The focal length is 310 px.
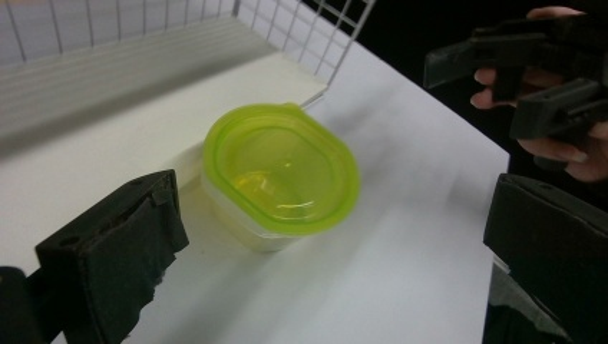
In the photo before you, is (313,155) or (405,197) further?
(405,197)

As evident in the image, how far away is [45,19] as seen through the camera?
26.9 cm

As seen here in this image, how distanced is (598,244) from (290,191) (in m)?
0.17

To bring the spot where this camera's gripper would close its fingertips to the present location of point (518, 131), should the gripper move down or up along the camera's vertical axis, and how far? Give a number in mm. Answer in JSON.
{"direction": "up", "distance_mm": 27}

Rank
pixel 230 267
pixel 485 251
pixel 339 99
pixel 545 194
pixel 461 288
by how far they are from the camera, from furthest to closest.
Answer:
pixel 339 99, pixel 485 251, pixel 461 288, pixel 230 267, pixel 545 194

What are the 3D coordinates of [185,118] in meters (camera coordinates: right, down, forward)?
(-0.096, -0.044, 0.255)

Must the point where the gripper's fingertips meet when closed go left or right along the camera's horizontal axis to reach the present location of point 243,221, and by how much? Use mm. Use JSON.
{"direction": "left", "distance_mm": 43}

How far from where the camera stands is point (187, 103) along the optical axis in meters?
0.27

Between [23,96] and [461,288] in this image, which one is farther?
[461,288]

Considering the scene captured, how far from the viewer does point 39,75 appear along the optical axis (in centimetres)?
22.6

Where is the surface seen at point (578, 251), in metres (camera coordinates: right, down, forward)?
(0.057, 0.017, 0.064)

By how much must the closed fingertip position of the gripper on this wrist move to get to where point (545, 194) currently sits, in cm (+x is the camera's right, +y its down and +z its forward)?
(4.9, -0.1, -3.6)

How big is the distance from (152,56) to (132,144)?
10.8 cm

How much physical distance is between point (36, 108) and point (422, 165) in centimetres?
35.9

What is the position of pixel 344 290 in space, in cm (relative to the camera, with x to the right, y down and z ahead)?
(3.1, 8.8, 22.9)

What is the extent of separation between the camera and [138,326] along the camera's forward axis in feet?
0.55

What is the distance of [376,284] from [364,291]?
1.3cm

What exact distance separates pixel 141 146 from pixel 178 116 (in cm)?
4.3

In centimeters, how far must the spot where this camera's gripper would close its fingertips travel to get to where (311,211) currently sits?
8.4

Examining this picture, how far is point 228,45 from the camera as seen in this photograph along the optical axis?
341mm

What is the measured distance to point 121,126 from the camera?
22.7 centimetres

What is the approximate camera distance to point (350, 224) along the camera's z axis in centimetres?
27.0

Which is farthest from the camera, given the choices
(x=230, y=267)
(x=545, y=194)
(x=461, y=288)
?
(x=461, y=288)

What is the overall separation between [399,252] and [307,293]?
98 mm

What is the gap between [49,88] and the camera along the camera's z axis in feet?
0.73

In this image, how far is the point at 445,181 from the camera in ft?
1.18

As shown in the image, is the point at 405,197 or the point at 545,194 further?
the point at 405,197
